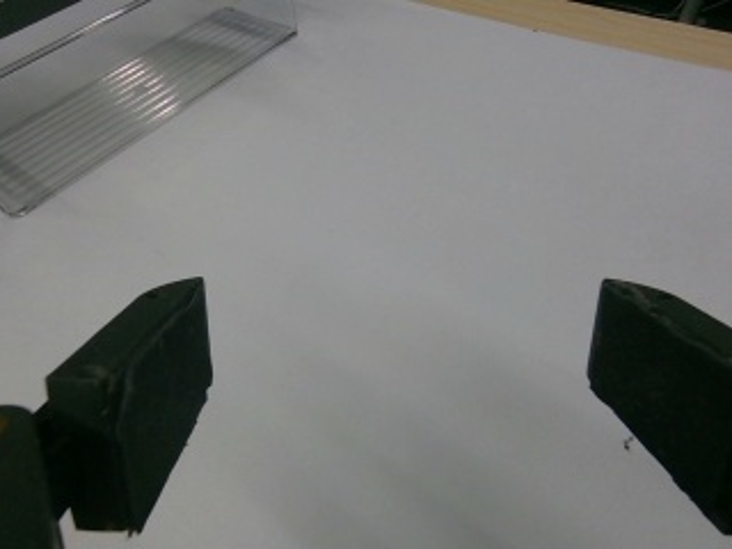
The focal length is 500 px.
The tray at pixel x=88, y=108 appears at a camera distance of 35.1 centimeters.
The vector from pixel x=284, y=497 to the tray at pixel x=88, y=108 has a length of 31.4 centimeters.
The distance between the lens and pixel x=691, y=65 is 31.6 centimeters.
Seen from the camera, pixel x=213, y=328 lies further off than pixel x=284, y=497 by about 4.8 centimeters.
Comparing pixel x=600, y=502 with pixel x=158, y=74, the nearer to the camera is pixel x=600, y=502.
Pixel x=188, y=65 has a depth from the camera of 37.6 centimeters.
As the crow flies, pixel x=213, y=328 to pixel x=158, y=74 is 24.4 centimeters.
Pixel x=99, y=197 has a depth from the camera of 29.1 centimeters.
